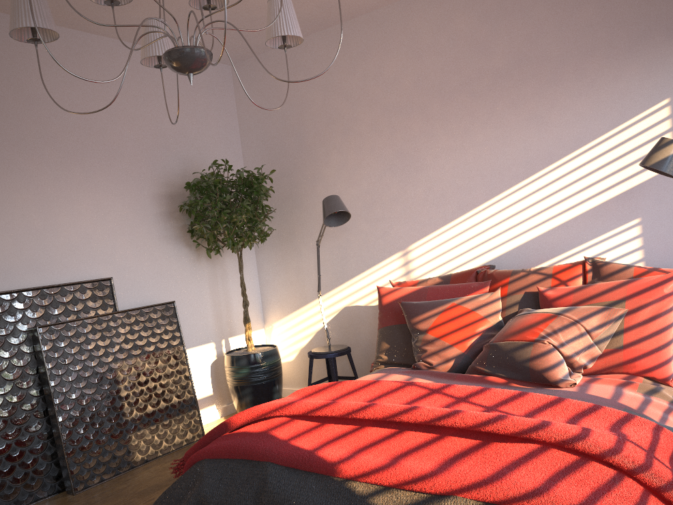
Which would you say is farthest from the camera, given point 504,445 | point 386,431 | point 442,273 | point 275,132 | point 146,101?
point 275,132

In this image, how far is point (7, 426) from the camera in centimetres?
340

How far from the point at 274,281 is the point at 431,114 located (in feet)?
6.44

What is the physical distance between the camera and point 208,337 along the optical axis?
4810 millimetres

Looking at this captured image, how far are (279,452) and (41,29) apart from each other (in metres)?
1.81

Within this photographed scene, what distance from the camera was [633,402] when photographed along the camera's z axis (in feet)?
8.14

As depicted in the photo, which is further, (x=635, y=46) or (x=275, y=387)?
(x=275, y=387)

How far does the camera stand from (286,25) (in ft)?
8.19

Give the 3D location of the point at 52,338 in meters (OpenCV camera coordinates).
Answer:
(-1.71, 0.51, 3.61)

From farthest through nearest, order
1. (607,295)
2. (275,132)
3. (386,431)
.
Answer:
(275,132), (607,295), (386,431)

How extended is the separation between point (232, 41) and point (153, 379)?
2598mm

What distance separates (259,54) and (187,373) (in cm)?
266

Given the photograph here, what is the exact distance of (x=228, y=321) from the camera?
16.4 feet

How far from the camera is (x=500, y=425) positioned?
6.57ft

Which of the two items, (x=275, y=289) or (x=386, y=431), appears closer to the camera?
(x=386, y=431)

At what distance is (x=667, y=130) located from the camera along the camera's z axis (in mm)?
3409

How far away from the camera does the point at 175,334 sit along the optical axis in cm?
433

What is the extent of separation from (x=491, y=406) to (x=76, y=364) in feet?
8.54

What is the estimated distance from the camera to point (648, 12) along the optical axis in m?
3.43

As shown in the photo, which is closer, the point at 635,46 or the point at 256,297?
the point at 635,46

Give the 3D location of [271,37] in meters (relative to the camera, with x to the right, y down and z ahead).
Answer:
(-0.27, -0.87, 2.51)

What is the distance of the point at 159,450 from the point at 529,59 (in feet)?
11.5

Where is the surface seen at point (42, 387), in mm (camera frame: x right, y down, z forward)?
(-1763, 808, 3592)
